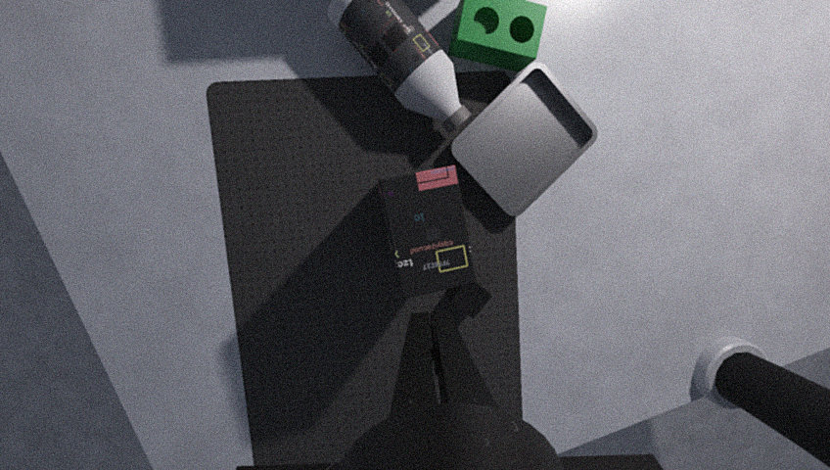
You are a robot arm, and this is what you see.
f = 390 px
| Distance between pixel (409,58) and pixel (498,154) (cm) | 14.6 |
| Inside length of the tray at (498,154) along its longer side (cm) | 12.7 |
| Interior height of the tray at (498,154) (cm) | 1.6 |
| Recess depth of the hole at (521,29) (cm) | 3.5 |
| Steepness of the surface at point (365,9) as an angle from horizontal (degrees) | 15 |
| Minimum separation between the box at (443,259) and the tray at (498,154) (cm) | 3.1 |
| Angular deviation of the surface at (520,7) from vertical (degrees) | 90 |
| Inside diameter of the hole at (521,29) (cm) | 2.6 |
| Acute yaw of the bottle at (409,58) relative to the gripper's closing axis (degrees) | 49 |
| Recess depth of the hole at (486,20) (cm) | 1.3 |
